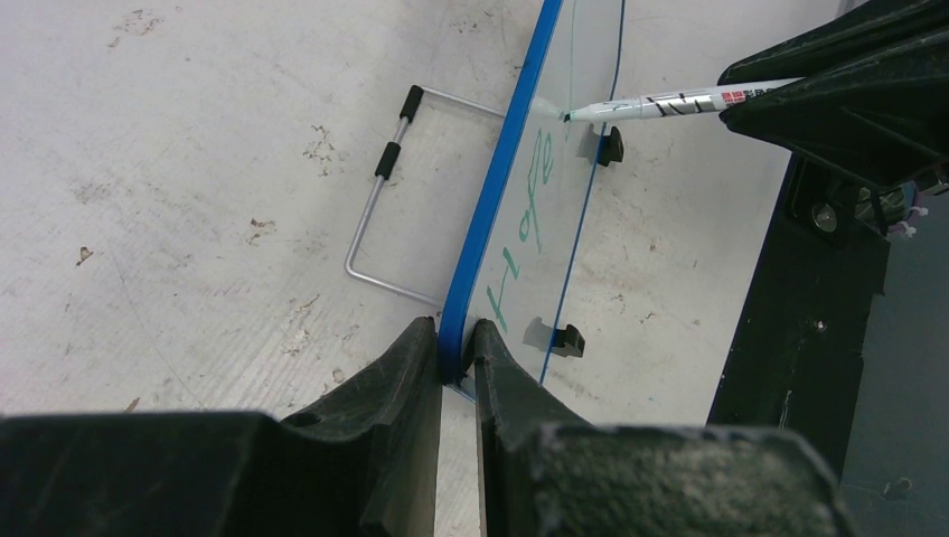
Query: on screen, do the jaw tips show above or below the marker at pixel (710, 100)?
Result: below
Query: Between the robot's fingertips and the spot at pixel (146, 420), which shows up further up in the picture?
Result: the robot's fingertips
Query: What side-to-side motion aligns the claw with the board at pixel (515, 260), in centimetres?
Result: 2.0 centimetres to the right
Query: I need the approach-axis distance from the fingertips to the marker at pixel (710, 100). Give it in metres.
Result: 0.102 metres
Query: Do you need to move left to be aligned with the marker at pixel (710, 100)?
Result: no
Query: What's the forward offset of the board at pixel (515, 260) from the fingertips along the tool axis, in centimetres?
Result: 2.8 centimetres
